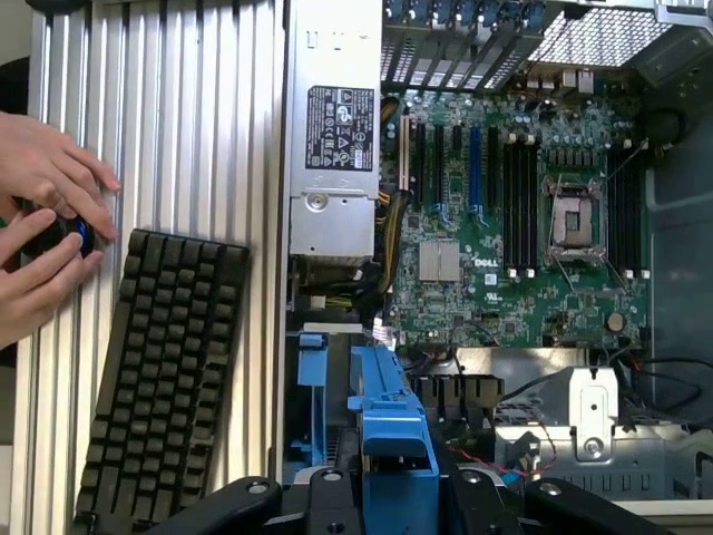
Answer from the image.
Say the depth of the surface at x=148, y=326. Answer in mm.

The depth is 449mm.

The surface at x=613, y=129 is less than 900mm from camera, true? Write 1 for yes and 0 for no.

1

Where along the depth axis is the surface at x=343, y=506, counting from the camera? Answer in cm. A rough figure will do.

Depth: 9cm.

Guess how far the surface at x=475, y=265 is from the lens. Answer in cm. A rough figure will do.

48cm, roughly.

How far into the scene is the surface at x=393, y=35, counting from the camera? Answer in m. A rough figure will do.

0.39m or so.

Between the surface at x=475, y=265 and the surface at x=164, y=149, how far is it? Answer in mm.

Roughly 370mm.

